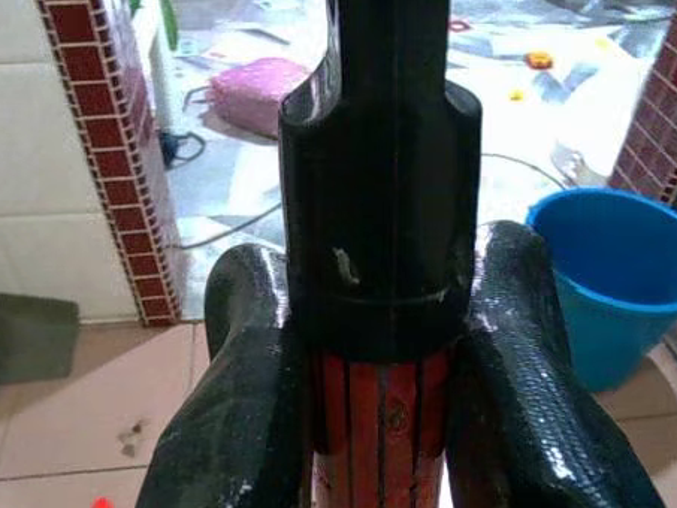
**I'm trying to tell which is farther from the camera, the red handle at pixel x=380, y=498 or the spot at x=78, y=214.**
spot at x=78, y=214

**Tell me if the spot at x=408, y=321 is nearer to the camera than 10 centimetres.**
yep

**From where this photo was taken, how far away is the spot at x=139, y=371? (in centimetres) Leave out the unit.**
100.6

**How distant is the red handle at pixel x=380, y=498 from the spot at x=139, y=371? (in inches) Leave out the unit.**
38.9

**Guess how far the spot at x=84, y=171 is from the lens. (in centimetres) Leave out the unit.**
87.0

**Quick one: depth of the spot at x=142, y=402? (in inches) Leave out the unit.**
37.9

